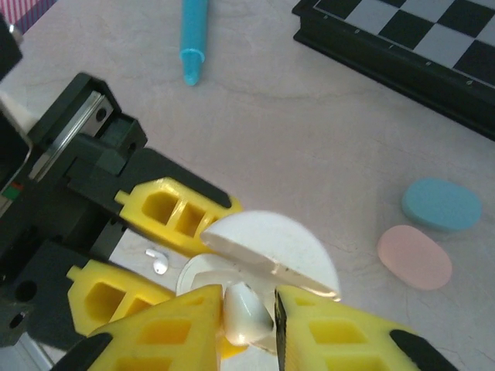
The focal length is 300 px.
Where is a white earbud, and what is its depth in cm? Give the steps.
Position in the image: (248, 322)
Endpoints: (228, 287), (255, 341)
Apparent span = sqrt((255 - 228)**2 + (341 - 287)**2) = 60 px
Physical span ~ 1.6 cm
Depth = focal length * physical span / apparent span = 300 * 1.6 / 60 = 8.0 cm
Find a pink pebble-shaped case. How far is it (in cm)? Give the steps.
Position in the image: (411, 255)
Endpoints: (400, 277), (430, 238)
Apparent span = sqrt((430 - 400)**2 + (277 - 238)**2) = 49 px
Physical span ~ 4.2 cm
Depth = focal length * physical span / apparent span = 300 * 4.2 / 49 = 25.7 cm
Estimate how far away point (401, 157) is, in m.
0.31
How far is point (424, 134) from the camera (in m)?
0.31
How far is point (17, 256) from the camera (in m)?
0.09
